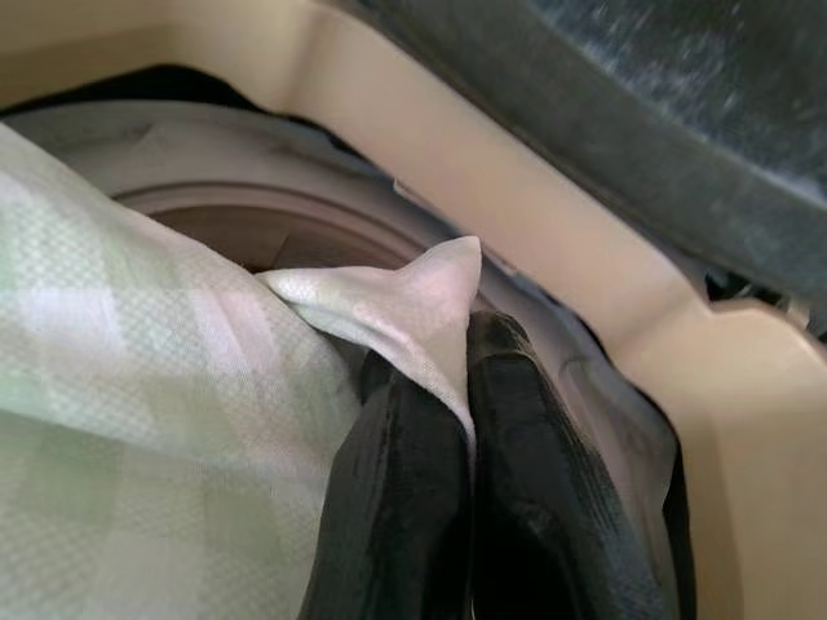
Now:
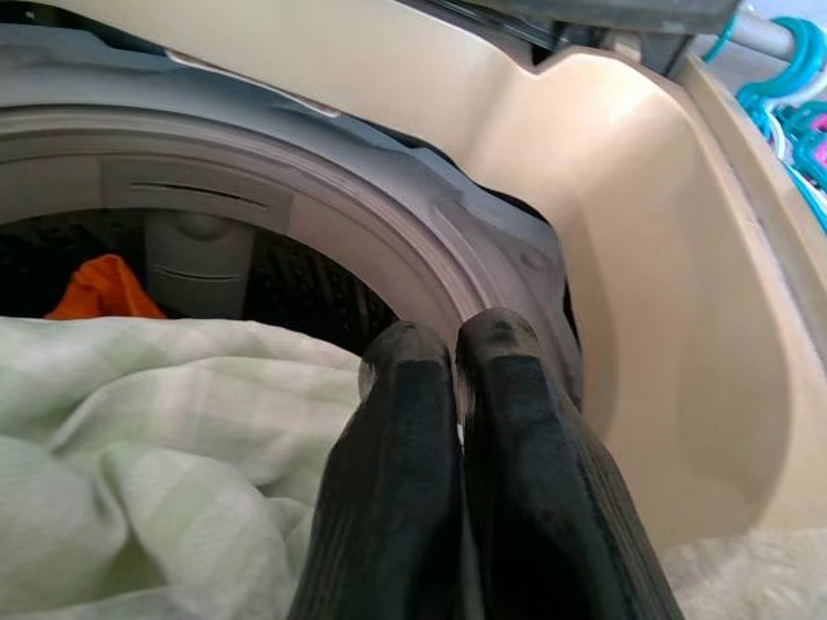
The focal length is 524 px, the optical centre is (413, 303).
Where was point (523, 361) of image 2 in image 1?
on the gripper
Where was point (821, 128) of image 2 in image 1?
out of view
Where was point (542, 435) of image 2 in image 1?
on the gripper
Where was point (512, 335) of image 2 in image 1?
on the gripper
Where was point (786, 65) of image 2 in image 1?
out of view
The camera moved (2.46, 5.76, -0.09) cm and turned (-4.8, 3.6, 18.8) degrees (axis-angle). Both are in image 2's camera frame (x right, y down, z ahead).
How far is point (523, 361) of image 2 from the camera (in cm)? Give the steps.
Match in image 1: it moves with the camera, so can't triangulate
Estimated depth ≈ 7.1 cm
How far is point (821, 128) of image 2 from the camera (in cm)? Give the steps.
Match in image 1: out of view, so can't triangulate
Estimated depth ≈ 46.5 cm
